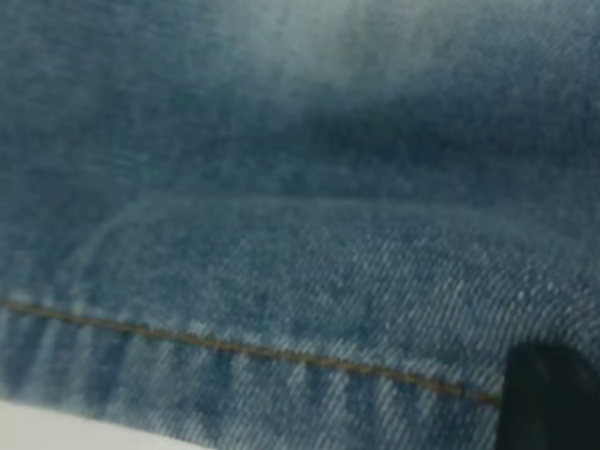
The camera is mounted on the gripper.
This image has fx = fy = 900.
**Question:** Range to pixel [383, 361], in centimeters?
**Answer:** 12.3 cm

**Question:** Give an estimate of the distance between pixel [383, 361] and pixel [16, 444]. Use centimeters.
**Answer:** 14.5 cm

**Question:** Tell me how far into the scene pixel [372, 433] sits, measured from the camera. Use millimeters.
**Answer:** 122 mm

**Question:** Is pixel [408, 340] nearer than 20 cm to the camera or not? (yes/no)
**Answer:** Yes

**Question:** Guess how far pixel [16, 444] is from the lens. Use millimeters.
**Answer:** 233 mm

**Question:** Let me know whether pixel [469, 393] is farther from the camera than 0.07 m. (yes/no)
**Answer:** Yes

